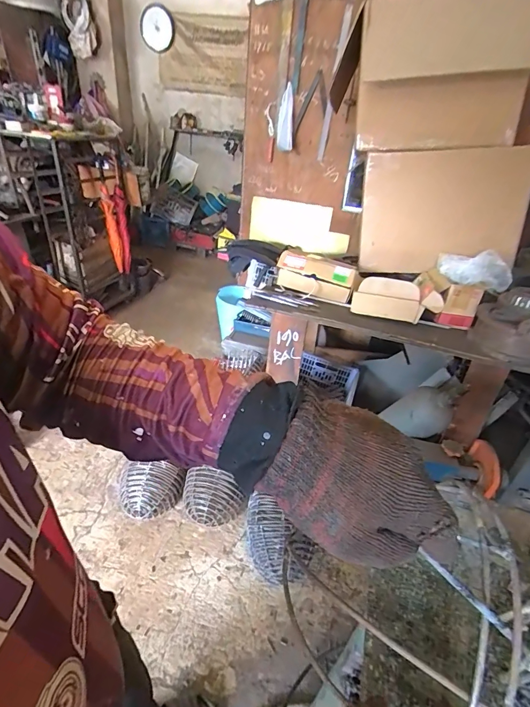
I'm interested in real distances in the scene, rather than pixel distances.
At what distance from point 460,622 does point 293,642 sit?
93.1cm

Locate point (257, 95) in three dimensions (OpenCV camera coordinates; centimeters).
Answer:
(-3.7, -122.2, 176.0)

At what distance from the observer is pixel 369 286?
1.183 meters

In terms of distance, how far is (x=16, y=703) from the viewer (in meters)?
0.191

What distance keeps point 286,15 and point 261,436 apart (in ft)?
6.151

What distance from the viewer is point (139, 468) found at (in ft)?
4.623

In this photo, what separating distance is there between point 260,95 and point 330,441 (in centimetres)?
196.9

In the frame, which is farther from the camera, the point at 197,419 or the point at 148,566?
the point at 148,566

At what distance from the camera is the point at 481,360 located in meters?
1.068

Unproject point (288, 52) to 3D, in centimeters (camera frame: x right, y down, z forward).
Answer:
(9.8, -126.9, 157.0)

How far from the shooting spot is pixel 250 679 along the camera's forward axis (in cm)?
100.3

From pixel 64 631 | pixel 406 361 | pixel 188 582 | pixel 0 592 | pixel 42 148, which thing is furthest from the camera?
pixel 42 148

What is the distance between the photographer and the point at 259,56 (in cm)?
167.0

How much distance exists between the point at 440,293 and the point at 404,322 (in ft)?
0.453

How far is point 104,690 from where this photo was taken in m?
0.255

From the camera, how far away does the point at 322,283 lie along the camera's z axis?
4.113 ft

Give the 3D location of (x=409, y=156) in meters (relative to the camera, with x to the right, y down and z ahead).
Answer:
(0.465, -0.631, 1.193)

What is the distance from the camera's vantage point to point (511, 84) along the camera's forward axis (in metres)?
1.089

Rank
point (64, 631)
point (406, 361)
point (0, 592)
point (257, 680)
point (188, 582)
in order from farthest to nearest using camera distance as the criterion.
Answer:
point (406, 361) → point (188, 582) → point (257, 680) → point (64, 631) → point (0, 592)

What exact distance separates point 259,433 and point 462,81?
4.106ft

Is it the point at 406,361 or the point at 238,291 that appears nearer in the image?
the point at 406,361

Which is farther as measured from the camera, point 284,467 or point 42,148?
point 42,148

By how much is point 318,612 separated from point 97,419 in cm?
119.9
